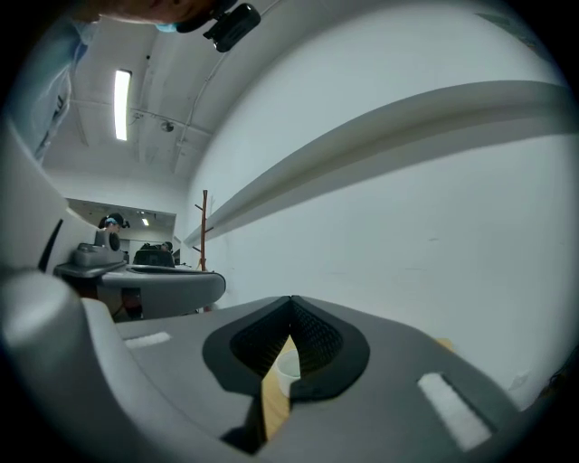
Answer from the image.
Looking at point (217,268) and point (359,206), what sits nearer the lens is point (359,206).
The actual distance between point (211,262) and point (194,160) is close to 2.41 metres.
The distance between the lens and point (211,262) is 1.50 metres.
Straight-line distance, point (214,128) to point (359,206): 2.53 metres.
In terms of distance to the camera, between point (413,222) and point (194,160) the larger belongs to point (194,160).
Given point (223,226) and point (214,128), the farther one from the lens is point (214,128).
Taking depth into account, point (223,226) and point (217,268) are 0.46 metres apart.
